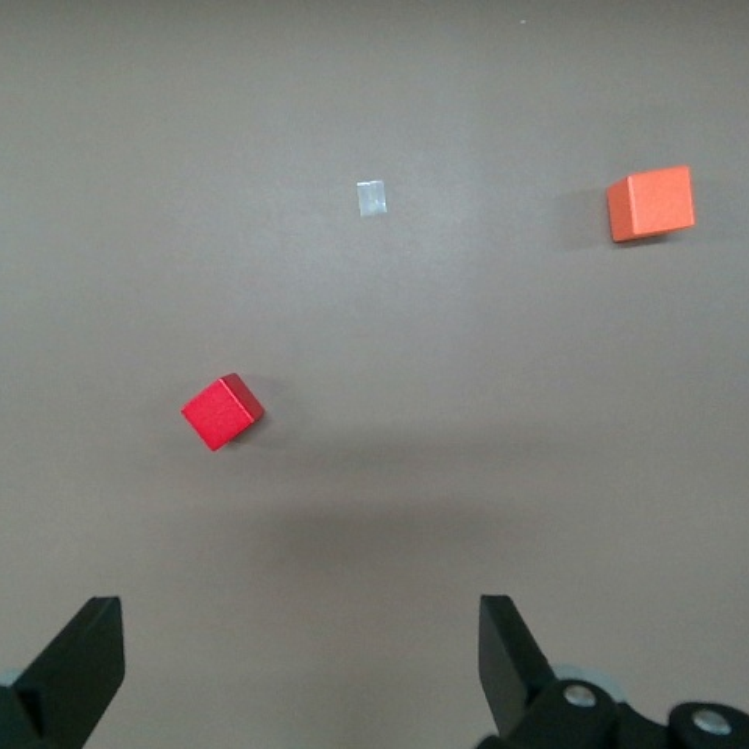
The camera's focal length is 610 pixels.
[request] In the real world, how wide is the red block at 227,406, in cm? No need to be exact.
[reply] Around 6 centimeters across.
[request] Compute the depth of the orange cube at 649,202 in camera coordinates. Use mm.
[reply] Roughly 496 millimeters.
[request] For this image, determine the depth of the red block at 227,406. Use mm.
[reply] About 528 millimeters.
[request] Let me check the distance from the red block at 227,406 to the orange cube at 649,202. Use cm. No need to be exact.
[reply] About 39 centimeters.
